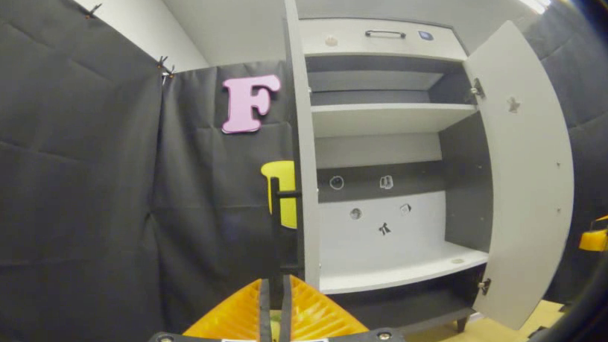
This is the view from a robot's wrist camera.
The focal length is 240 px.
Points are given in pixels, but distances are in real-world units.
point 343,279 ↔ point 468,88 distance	0.679 m
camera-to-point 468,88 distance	0.526 m
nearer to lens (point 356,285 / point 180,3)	Point 356,285
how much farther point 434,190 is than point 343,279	0.163 m
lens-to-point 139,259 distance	0.774 m
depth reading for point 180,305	0.861 m
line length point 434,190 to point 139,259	1.180 m
